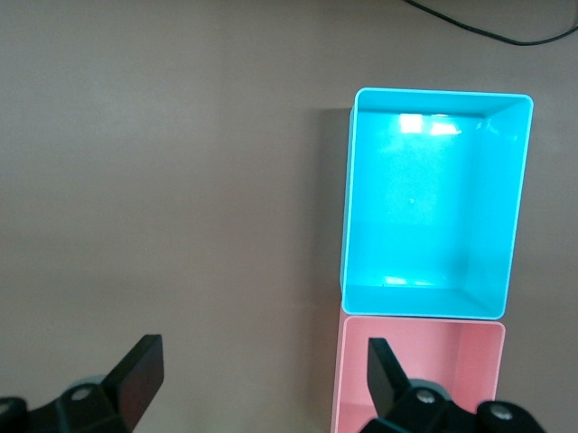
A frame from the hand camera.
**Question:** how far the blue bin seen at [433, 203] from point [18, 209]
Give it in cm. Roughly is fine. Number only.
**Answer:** 71

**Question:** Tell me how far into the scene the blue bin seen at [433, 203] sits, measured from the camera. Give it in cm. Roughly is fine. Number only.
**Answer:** 59

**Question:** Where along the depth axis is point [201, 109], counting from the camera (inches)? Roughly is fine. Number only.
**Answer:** 22

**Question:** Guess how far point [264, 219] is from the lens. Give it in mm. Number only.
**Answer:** 591

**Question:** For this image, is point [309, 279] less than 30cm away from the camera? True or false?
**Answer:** False.

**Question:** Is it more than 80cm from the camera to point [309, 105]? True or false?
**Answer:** False.

